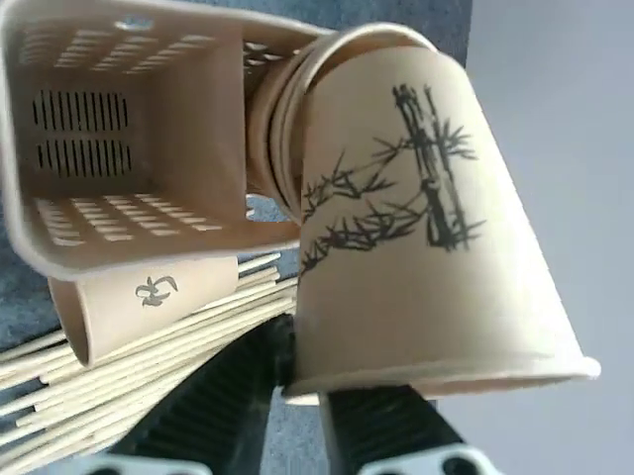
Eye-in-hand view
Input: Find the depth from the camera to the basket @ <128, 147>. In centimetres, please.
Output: 29.2 cm
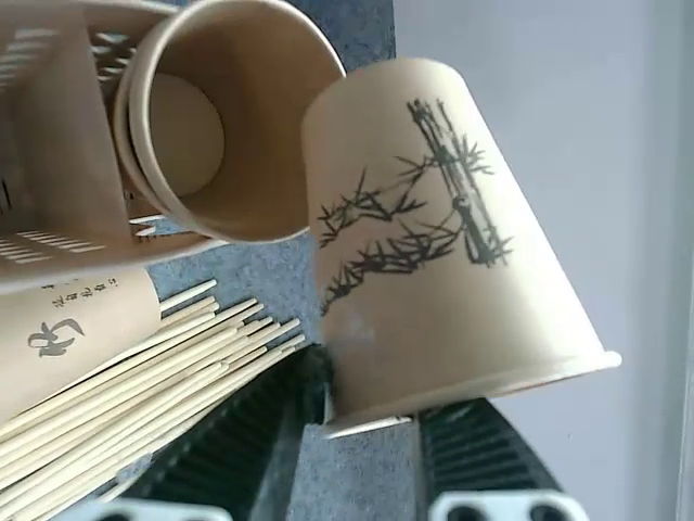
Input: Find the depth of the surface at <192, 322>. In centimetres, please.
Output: 34.7 cm
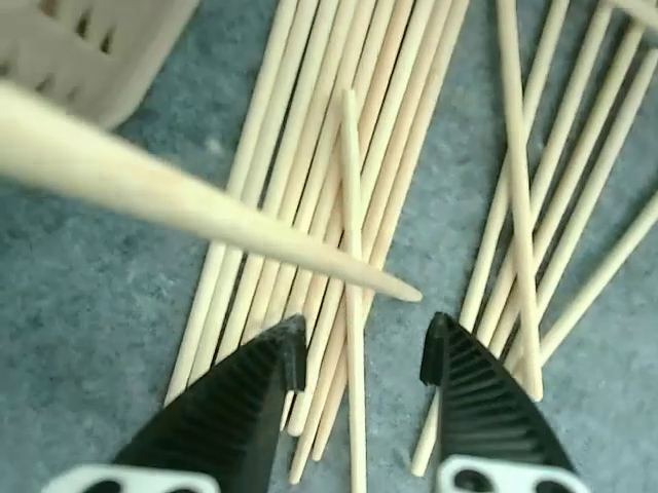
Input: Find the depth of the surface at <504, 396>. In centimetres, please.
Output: 9.7 cm
